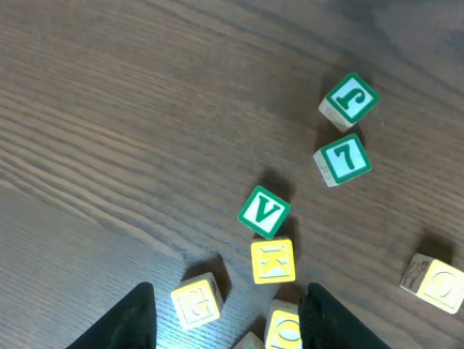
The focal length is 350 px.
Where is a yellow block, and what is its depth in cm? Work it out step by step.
Position in the image: (434, 281)
Edge pixels: (426, 301), (445, 263)
Size in the image = sqrt((445 - 426)^2 + (301 - 263)^2) = 42 px
True size ≈ 3.0 cm
Depth = focal length * true size / size in the image = 350 * 3.0 / 42 = 25.0 cm
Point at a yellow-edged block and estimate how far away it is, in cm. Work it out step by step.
Position in the image: (271, 251)
Edge pixels: (270, 240), (275, 281)
Size in the image = sqrt((275 - 270)^2 + (281 - 240)^2) = 41 px
True size ≈ 3.0 cm
Depth = focal length * true size / size in the image = 350 * 3.0 / 41 = 25.6 cm
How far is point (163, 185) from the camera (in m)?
0.297
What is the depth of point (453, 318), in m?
0.269
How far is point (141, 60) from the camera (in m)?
0.306
